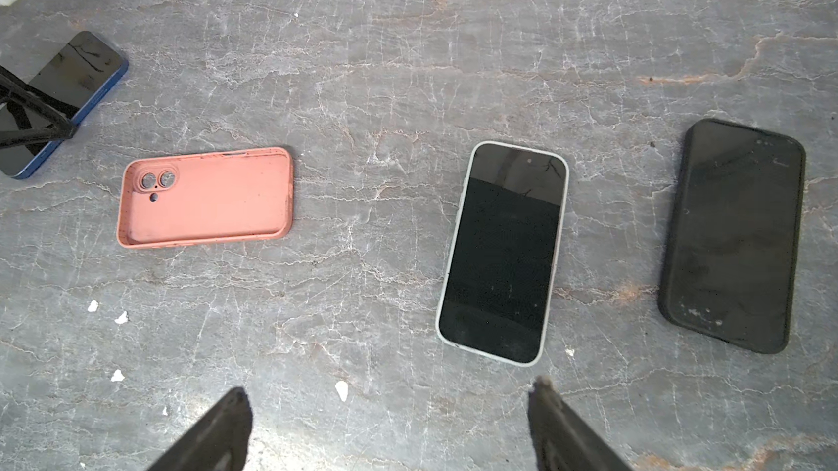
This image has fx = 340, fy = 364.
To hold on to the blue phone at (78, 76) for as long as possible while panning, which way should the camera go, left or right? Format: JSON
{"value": "left"}
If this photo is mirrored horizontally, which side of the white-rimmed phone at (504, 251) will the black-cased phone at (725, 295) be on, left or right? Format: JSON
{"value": "left"}
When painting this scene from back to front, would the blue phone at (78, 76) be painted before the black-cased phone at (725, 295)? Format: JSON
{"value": "yes"}
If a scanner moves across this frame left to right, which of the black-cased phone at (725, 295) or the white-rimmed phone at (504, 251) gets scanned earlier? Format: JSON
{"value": "the white-rimmed phone"}
